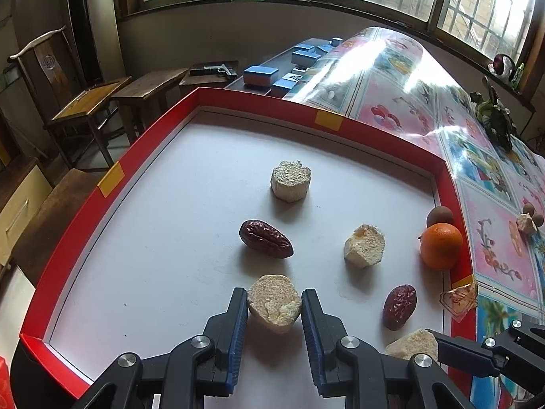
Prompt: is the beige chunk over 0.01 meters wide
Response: yes

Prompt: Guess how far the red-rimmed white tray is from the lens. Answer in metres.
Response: roughly 0.145 meters

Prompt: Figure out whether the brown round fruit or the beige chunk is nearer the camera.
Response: the beige chunk

